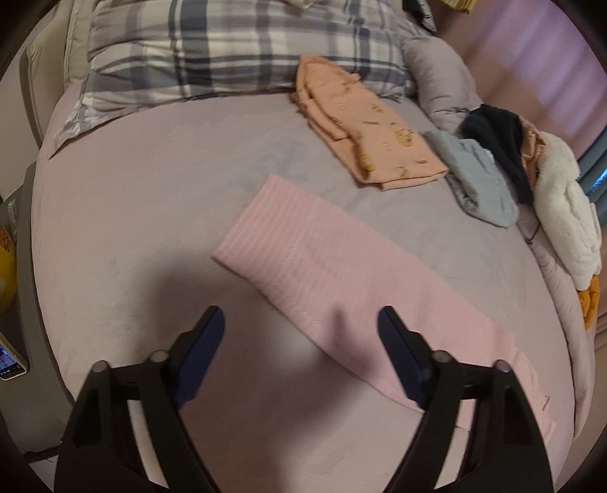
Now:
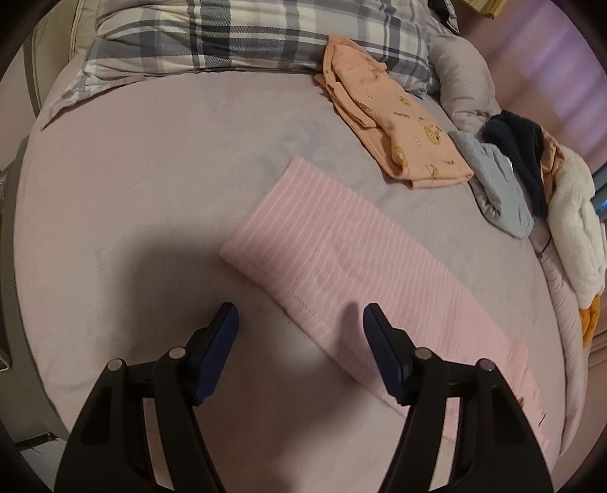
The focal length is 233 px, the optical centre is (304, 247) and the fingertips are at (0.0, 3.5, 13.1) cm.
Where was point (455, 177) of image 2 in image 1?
[428, 175]
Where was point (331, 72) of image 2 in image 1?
[304, 90]
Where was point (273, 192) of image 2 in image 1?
[252, 205]
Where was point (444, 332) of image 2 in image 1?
[416, 318]
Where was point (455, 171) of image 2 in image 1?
[427, 170]
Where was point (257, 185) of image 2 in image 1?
[238, 201]
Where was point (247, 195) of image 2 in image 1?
[231, 209]
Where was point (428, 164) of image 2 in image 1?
[398, 166]
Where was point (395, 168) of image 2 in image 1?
[364, 173]
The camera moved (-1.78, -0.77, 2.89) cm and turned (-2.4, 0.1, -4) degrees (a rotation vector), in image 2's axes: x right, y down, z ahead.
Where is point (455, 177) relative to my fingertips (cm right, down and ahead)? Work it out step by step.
Match in image 1: (428, 175)
Lens distortion: too large to triangulate
Estimated depth: about 24.6 cm
Right of the camera: about 19.5 cm
Down from the camera: about -9.1 cm
From the fingertips = (right, down, depth) - fingertips = (19.5, -9.1, 24.6) - (0.0, 3.5, 13.1) = (19.5, -12.6, 11.5) cm
Would the fingertips close on that exact spot? no
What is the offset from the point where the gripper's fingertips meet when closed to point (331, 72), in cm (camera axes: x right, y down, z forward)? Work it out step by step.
Match in image 1: (304, 90)
Lens distortion: too large to triangulate
Estimated depth: about 22.5 cm
Right of the camera: about 3.3 cm
Down from the camera: about -21.5 cm
From the fingertips = (right, down, depth) - fingertips = (3.3, -21.5, 22.5) - (0.0, 3.5, 13.1) = (3.3, -25.0, 9.4) cm
Would the fingertips close on that exact spot? no
